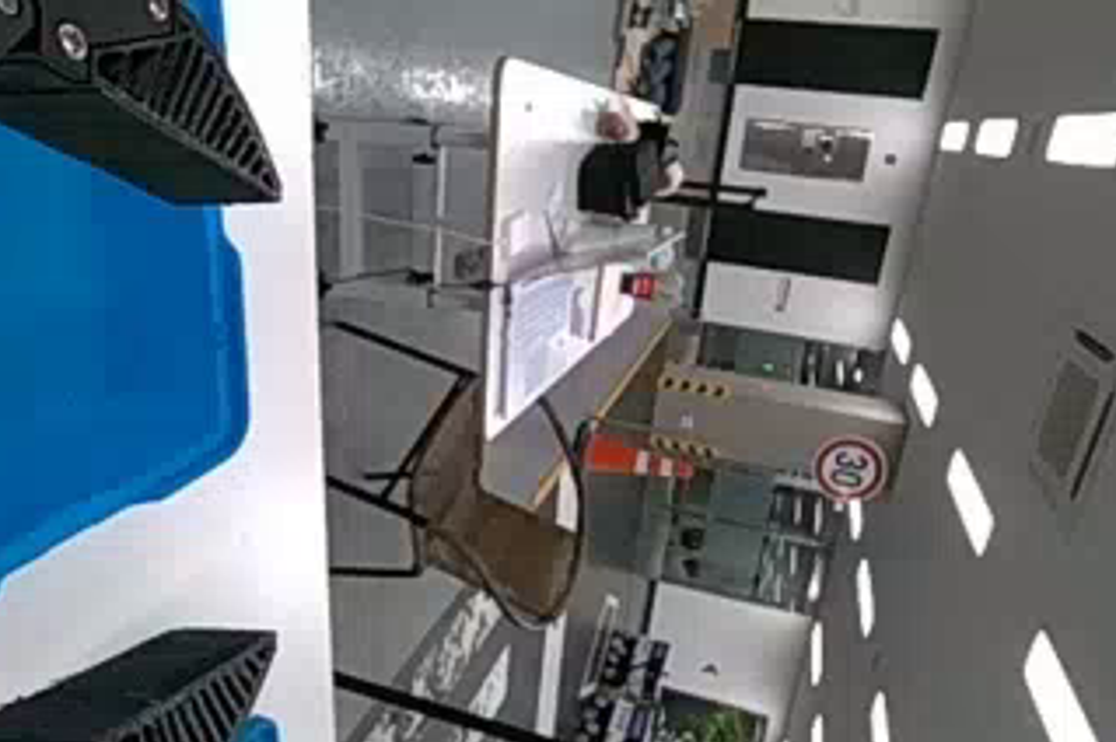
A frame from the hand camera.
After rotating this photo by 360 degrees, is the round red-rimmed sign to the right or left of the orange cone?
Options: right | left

right

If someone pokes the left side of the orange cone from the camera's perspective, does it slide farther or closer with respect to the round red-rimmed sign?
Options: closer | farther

closer

